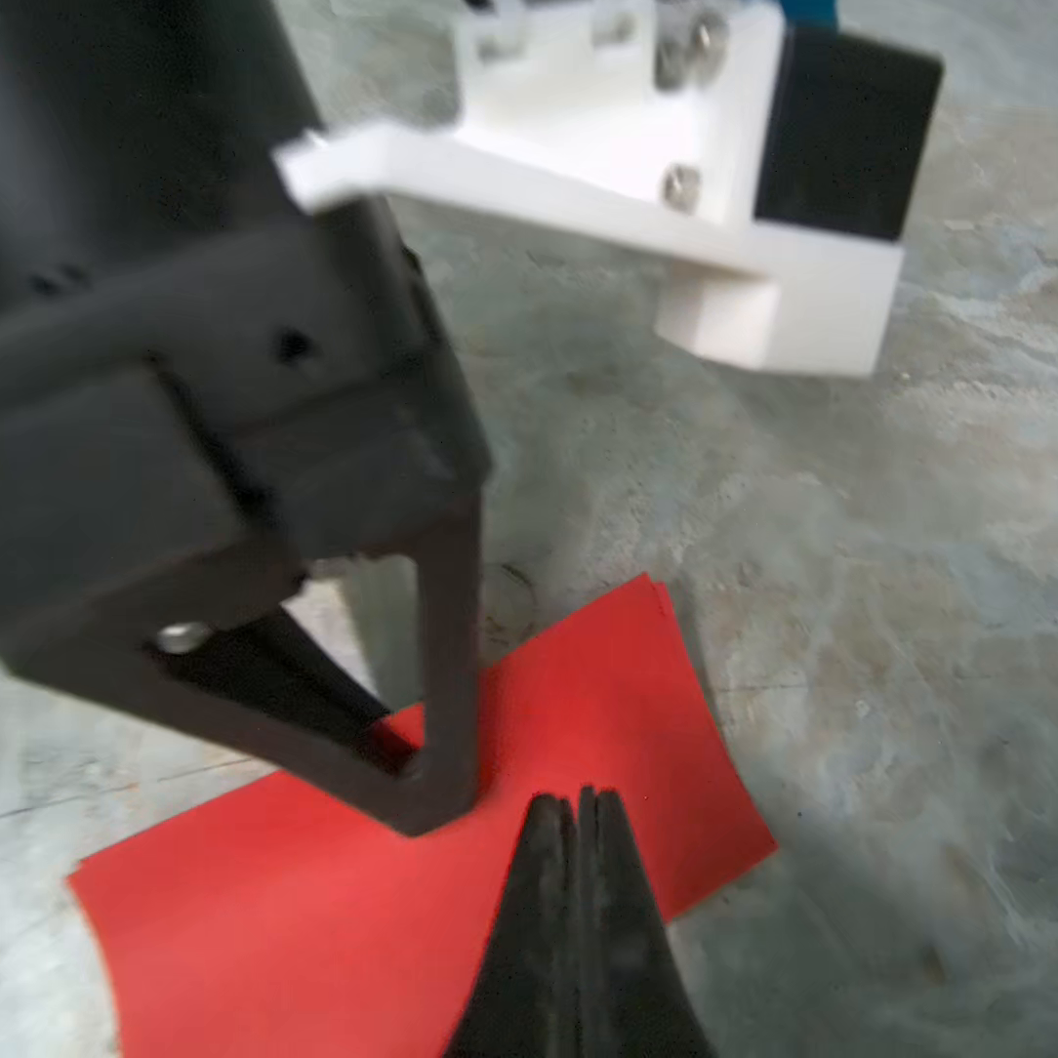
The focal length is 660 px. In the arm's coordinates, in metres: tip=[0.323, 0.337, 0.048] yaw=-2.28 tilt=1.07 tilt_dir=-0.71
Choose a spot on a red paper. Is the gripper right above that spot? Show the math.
Red paper: at (290, 929)
Where the gripper would land: (567, 873)
Offset right in the image ≈ -0.053 m
Offset up in the image ≈ -0.010 m
Image right, in the arm's axes = (cos(yaw), sin(yaw)) = (cos(-2.28), sin(-2.28)) = (-0.651, -0.759)
Image up, in the arm's axes = (-sin(yaw), cos(yaw)) = (0.759, -0.651)
Move = offset right × image right + offset up × image up = -0.053 × (-0.651, -0.759) + (-0.010) × (0.759, -0.651) = (0.027, 0.047) m
New position = tip + move = (0.323, 0.337) + (0.027, 0.047) = (0.350, 0.384) m
Length of the move = √(0.027² + 0.047²) = 0.054 m
Lined up (within 0.02 m)? 0.054 ≥ 0.02, so no
